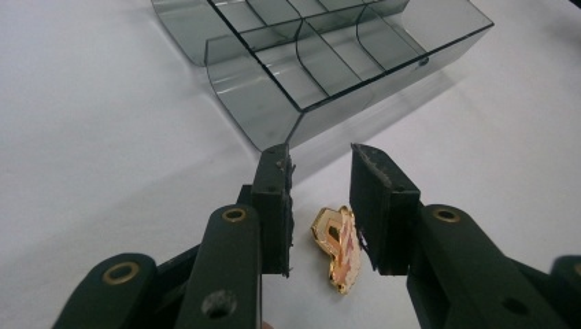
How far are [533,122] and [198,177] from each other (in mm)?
268

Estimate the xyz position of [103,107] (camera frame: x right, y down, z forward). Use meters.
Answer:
(-0.084, -0.026, 0.133)

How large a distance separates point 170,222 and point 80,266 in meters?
0.03

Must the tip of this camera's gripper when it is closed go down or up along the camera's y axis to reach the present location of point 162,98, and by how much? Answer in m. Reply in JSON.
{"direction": "up", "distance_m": 0.040}

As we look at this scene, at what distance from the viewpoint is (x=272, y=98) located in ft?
0.37

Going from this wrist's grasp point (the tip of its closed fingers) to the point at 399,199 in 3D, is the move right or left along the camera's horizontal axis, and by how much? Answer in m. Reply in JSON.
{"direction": "right", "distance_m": 0.017}

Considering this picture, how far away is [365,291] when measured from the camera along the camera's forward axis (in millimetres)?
129

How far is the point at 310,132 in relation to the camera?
131 mm

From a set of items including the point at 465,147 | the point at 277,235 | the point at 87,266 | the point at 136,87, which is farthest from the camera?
the point at 465,147

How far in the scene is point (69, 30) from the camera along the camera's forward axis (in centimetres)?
14.7

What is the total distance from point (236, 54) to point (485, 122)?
0.20 m

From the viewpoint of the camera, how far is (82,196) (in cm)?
11.3

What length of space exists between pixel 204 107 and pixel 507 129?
0.729ft

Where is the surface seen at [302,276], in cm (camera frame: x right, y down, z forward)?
(0.5, 4.7, 12.4)

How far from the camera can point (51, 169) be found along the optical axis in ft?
0.37

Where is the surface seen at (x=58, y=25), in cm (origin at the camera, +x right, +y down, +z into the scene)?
(-11.5, -6.9, 14.6)

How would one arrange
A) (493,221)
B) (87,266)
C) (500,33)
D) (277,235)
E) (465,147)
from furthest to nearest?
(500,33)
(465,147)
(493,221)
(87,266)
(277,235)

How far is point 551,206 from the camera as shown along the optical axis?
0.647 ft

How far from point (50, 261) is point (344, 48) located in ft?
0.64

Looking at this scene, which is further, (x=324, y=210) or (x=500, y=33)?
(x=500, y=33)

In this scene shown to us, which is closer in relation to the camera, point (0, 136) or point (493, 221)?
point (0, 136)

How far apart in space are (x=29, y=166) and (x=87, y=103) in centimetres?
3.5

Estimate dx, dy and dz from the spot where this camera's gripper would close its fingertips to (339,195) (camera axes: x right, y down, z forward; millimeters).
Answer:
(15, 8, 36)

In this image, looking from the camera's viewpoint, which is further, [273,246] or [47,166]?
[47,166]

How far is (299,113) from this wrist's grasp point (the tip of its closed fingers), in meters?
0.03

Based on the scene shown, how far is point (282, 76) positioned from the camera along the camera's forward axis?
173 millimetres

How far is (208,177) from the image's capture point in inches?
5.20
